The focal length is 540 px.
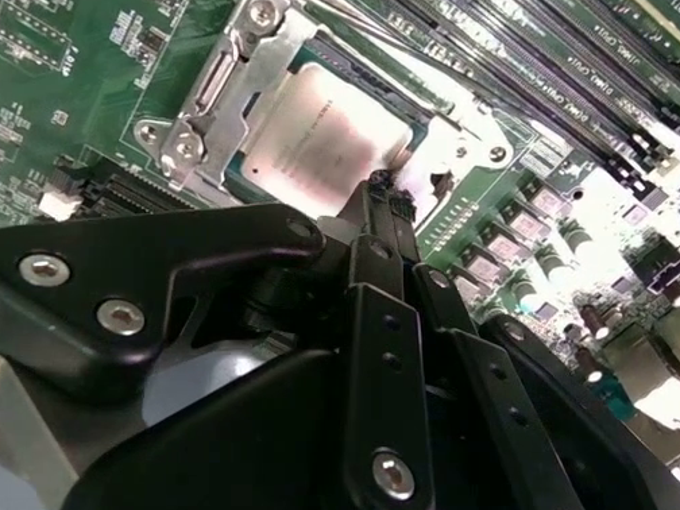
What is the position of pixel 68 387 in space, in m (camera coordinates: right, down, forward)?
(-0.035, 0.017, 0.068)

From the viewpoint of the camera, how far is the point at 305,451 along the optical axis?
0.232ft

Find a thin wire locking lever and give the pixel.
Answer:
[352,22]

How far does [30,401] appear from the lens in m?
0.07

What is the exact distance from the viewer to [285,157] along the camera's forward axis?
16.1 cm

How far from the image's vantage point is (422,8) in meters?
0.14

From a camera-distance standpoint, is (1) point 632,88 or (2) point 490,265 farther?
(2) point 490,265

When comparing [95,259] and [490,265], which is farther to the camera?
[490,265]

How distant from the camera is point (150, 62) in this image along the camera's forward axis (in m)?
0.15

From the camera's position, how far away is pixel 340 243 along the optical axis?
12.5 centimetres

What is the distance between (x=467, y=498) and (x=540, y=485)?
0.033 feet

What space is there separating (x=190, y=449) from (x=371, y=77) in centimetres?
11.9

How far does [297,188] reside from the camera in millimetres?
166

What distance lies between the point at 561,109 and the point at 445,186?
41 mm

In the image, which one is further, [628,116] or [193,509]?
[628,116]

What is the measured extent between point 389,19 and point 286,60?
30 mm

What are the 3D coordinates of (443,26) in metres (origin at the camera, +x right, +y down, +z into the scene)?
(0.028, -0.063, 0.146)

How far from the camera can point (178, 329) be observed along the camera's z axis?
9.6cm

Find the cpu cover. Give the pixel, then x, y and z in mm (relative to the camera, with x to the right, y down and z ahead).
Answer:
(220, 88), at (-34, -48, 152)
